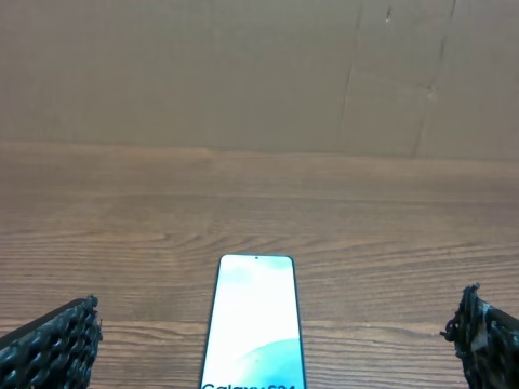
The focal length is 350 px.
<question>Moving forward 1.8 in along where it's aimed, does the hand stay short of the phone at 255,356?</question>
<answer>yes</answer>
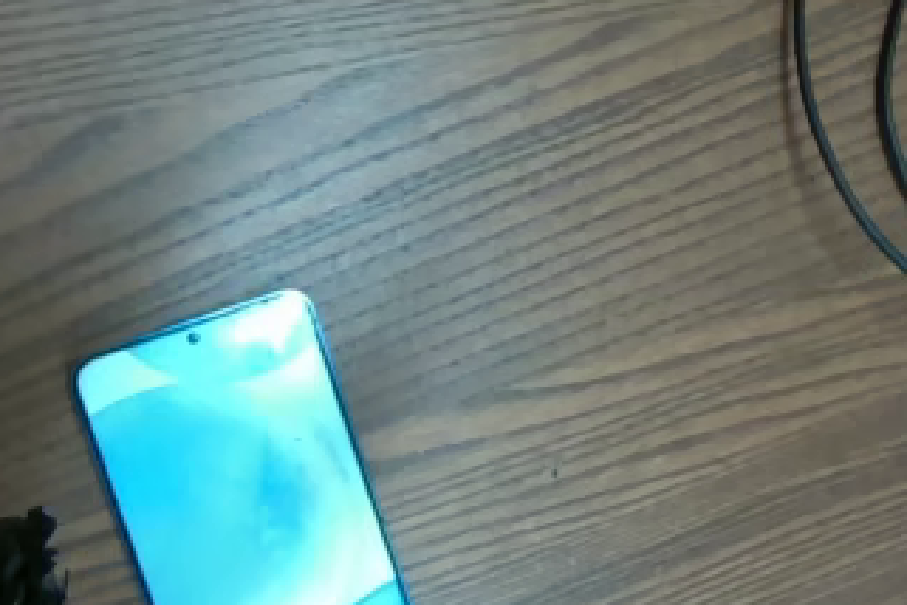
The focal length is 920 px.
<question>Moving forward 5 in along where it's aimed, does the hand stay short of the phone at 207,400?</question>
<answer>yes</answer>
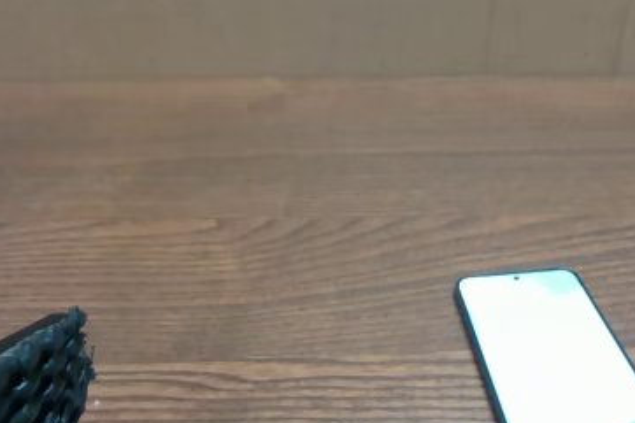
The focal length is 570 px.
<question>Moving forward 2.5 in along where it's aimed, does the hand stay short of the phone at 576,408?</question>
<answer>yes</answer>
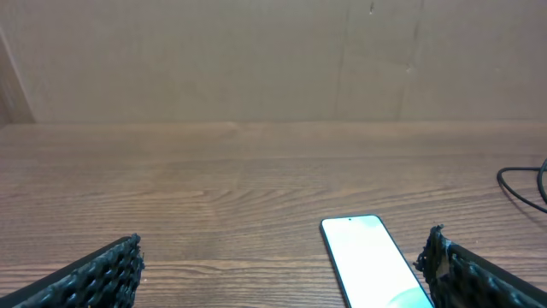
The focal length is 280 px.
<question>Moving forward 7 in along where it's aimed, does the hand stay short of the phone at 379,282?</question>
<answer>no</answer>
